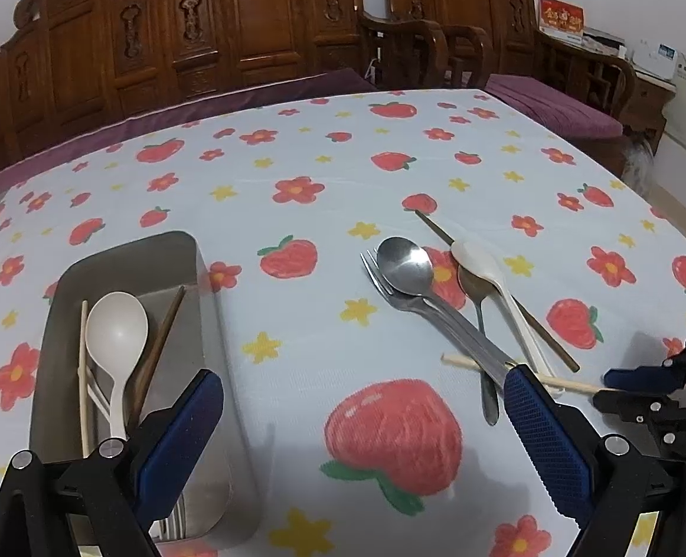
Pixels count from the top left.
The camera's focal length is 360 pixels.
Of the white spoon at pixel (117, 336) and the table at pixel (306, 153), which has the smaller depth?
The white spoon is closest.

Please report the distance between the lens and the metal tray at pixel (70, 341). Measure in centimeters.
Its depth is about 21.0 centimetres.

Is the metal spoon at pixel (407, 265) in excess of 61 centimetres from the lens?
no

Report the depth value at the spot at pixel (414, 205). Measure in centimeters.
I'd say 35.3 centimetres.

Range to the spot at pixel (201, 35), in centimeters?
The spot at pixel (201, 35) sits about 94.8 centimetres away.

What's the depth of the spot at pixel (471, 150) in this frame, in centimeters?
About 44.7 centimetres.

